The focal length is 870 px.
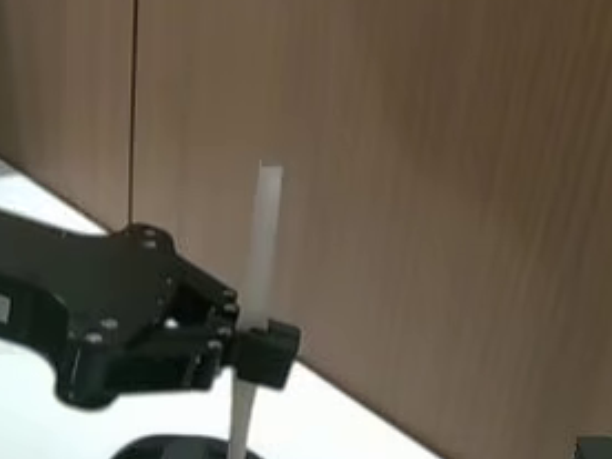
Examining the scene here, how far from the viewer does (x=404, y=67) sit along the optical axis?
0.528m

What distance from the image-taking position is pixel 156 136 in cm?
75.3

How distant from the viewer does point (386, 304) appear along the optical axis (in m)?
0.577

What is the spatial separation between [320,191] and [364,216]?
0.044m

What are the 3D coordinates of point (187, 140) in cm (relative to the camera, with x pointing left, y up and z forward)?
(9.6, 7.2, 71.9)

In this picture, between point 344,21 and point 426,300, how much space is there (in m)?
0.184

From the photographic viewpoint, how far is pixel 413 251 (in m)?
0.550

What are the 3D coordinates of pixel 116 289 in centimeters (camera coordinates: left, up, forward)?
(6.1, -2.0, 28.6)

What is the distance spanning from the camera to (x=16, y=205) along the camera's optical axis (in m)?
0.893

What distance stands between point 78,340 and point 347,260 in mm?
350

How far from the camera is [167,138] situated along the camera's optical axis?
0.739 m

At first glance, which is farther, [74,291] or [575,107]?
[575,107]

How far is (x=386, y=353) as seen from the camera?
58.5 cm

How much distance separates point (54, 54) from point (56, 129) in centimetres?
7.5

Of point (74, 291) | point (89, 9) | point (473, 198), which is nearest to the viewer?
point (74, 291)

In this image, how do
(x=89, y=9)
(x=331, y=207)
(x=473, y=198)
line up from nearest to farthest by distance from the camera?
1. (x=473, y=198)
2. (x=331, y=207)
3. (x=89, y=9)

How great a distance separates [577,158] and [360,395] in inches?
9.73

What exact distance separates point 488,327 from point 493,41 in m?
0.165

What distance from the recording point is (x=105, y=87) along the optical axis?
2.633ft

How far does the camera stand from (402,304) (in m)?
0.566

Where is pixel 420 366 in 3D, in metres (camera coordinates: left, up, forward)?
(-0.075, -0.090, 0.564)
